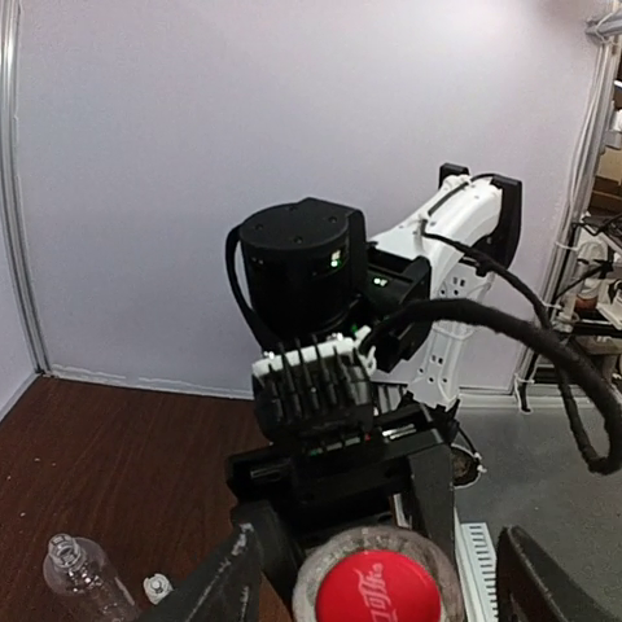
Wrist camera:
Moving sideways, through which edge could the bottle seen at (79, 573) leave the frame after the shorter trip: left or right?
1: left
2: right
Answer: 1
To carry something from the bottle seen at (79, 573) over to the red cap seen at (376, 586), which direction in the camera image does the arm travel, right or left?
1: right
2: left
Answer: 1
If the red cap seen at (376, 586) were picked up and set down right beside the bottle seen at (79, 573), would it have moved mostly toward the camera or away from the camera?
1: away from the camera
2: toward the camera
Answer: 1
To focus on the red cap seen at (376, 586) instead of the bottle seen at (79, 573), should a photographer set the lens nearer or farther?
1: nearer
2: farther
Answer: 1
